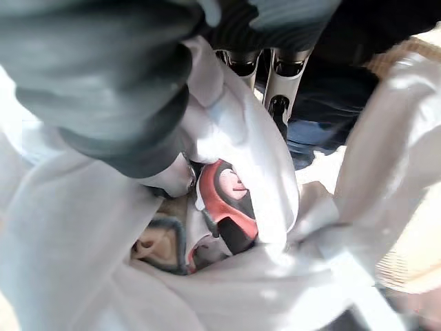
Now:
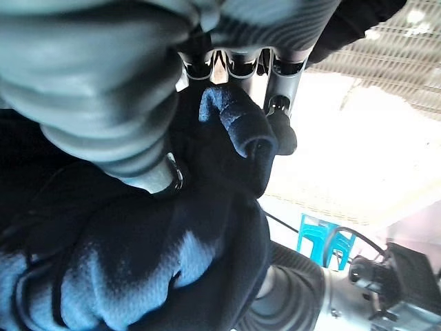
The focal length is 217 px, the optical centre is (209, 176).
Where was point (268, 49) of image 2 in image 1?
on the gripper
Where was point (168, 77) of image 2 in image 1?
on the gripper
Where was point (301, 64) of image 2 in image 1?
on the gripper
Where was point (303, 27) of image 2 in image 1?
on the gripper
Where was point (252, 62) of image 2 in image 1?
on the gripper
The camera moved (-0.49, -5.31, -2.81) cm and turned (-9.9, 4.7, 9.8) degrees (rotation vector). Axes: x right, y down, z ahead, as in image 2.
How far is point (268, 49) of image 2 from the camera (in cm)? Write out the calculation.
Same point in image 1: it moves with the camera, so can't triangulate
Estimated depth: about 13.5 cm
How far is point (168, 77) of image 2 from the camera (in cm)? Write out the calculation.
Same point in image 1: it moves with the camera, so can't triangulate
Estimated depth: about 5.4 cm
